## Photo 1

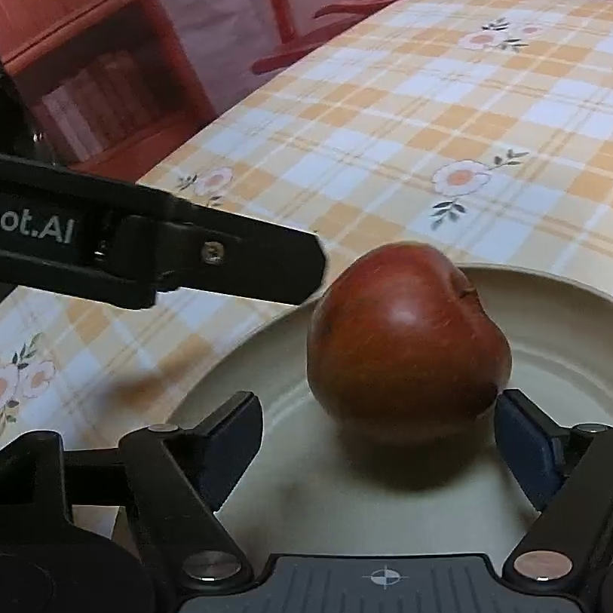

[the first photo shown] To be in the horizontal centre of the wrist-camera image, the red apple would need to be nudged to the left.
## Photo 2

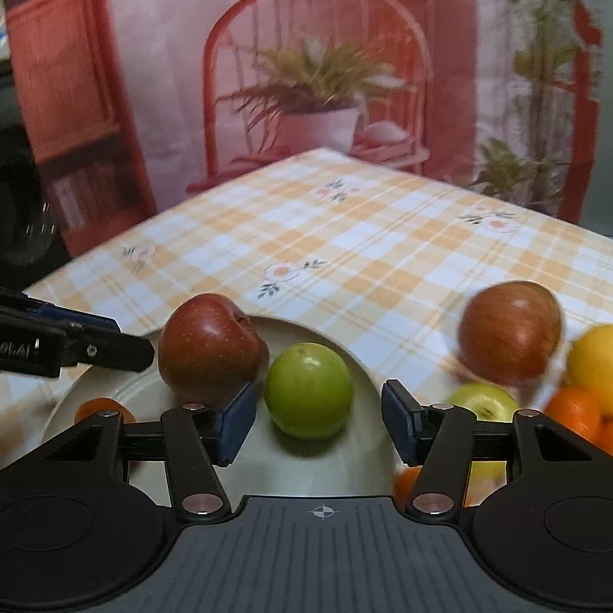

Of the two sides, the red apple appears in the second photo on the left.
